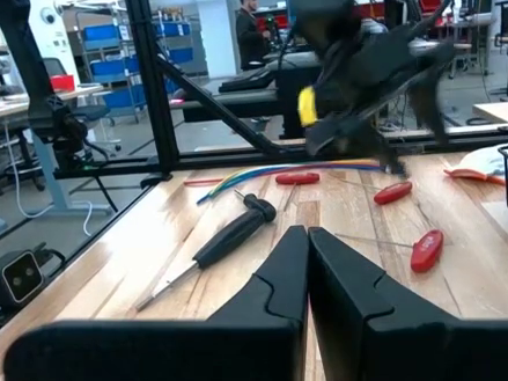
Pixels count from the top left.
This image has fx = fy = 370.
gripper advance needed to reach the screwdriver at 241,228 ... 0.34 m
hand lateral shift for the screwdriver at 241,228 ... Left by 0.05 m
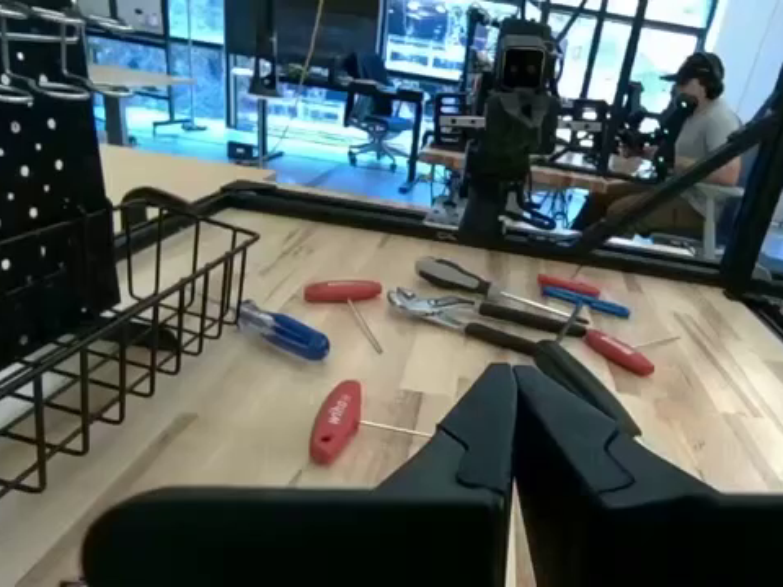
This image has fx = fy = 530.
gripper advance needed to reach the glossy red handle at 345,291 ... 0.33 m
hand lateral shift for the screwdriver at 434,269 ... Left by 0.04 m
